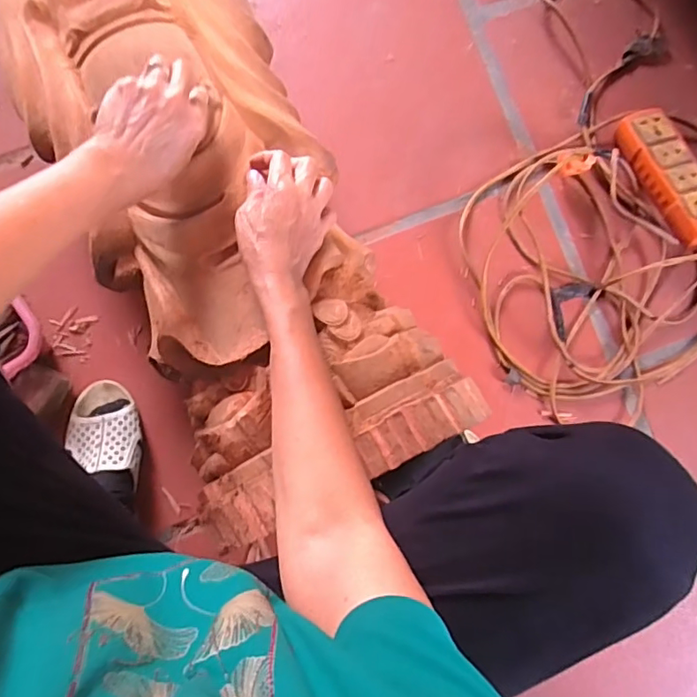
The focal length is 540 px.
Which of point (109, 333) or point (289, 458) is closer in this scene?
point (289, 458)

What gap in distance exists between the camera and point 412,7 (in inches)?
29.45

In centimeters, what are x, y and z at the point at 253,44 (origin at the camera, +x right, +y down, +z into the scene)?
(-10.1, -32.3, 60.5)

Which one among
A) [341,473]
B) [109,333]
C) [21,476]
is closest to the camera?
[341,473]

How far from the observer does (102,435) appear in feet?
2.092

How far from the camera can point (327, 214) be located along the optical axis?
20.87 inches

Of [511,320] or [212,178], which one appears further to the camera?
[511,320]

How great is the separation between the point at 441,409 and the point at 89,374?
46.0 cm

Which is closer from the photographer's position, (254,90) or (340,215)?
(254,90)

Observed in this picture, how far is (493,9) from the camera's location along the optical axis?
0.758 meters

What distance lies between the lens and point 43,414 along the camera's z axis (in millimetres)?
630

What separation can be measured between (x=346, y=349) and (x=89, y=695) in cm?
32.7

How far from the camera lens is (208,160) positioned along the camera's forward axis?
530 mm

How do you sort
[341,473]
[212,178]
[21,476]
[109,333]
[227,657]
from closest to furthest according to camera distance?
[227,657]
[341,473]
[21,476]
[212,178]
[109,333]

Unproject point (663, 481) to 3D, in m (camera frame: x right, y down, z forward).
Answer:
(0.171, 0.073, 0.287)

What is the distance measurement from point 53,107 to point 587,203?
63.4cm

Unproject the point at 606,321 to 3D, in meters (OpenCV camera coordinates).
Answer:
(0.338, -0.034, 0.708)

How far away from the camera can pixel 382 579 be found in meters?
0.311

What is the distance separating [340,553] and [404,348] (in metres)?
0.227

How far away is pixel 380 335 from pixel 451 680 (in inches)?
12.68

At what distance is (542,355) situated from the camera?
695mm

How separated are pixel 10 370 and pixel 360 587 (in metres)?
0.490

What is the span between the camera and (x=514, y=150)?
28.92 inches
